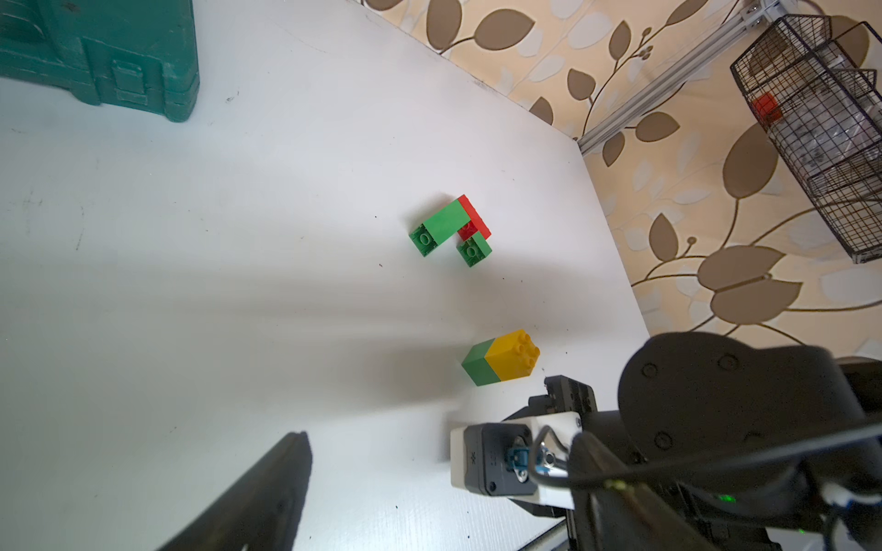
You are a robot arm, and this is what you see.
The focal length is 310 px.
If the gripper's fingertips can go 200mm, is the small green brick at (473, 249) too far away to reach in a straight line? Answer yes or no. Yes.
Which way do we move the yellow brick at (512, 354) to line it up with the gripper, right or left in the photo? left
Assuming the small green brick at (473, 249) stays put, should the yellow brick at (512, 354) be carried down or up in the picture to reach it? up
